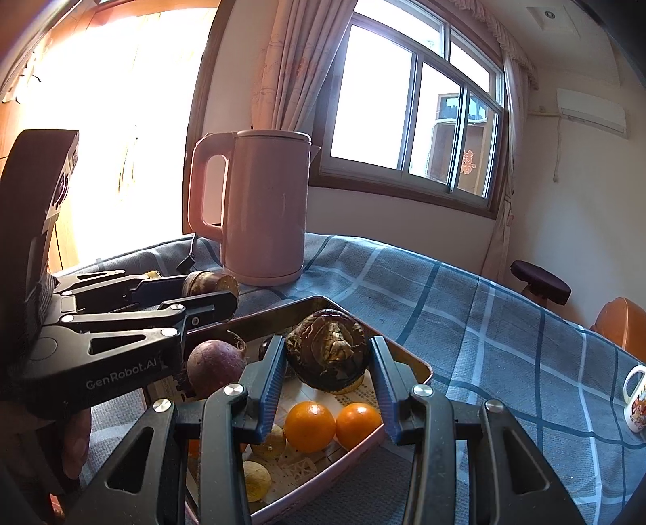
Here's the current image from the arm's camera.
* **the dark wrinkled round fruit located at [328, 355] depth:** 10.1 cm
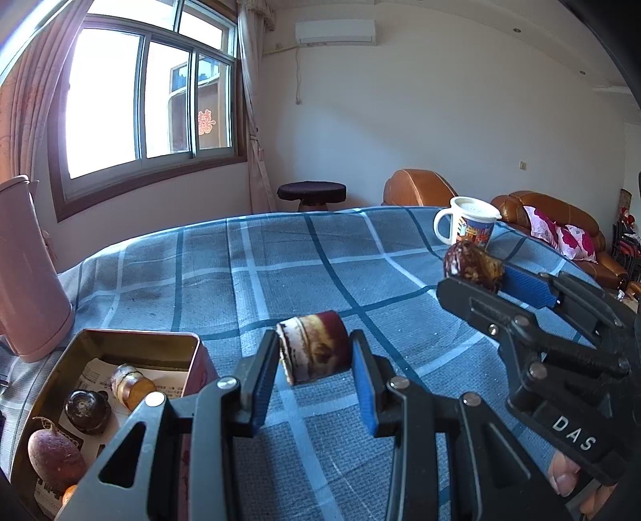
* **the blue plaid cloth located at [280, 256] depth:** 34.6 cm
